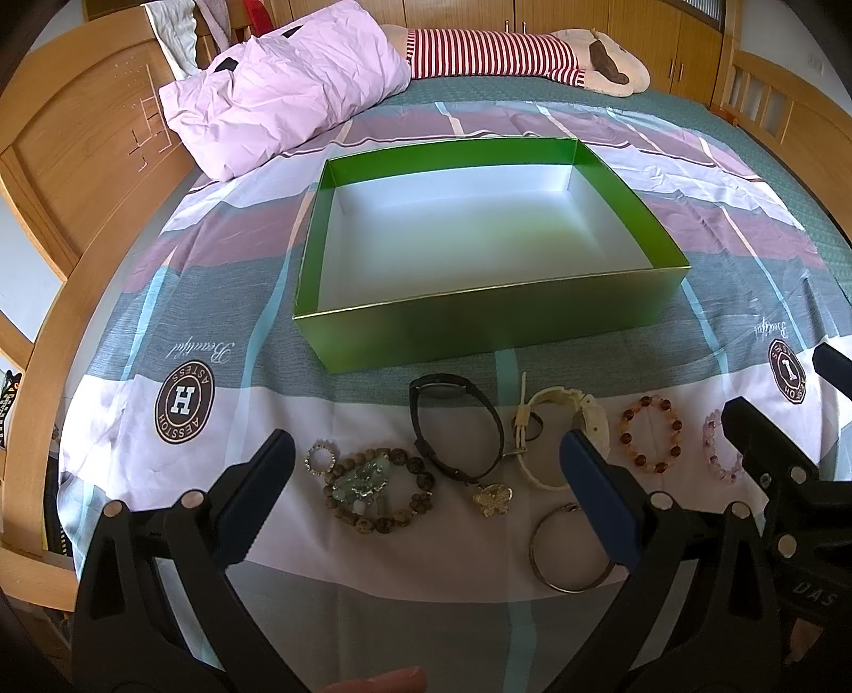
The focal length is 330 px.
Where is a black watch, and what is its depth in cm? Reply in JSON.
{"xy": [448, 381], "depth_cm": 22.5}
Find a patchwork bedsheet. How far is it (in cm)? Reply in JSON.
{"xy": [445, 595], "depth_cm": 15.0}
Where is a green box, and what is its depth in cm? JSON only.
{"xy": [489, 220], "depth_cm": 31.9}
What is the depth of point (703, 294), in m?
0.248
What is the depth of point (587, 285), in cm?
18.3
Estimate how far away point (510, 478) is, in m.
0.188
